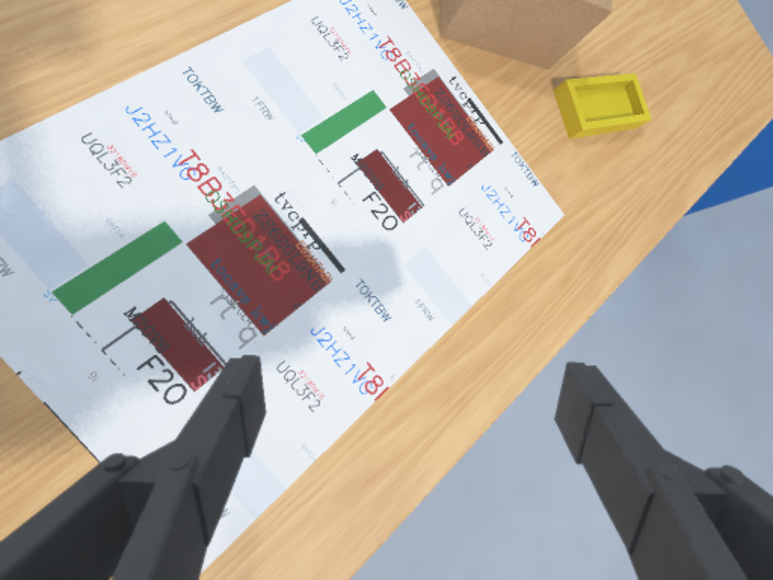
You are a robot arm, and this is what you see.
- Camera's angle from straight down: 22 degrees
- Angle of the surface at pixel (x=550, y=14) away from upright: 0 degrees
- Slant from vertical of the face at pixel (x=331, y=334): 90 degrees
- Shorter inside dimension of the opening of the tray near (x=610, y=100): 2.7cm
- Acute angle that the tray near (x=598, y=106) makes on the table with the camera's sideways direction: 18 degrees
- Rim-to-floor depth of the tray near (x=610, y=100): 0.8cm
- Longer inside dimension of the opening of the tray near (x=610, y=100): 6.0cm
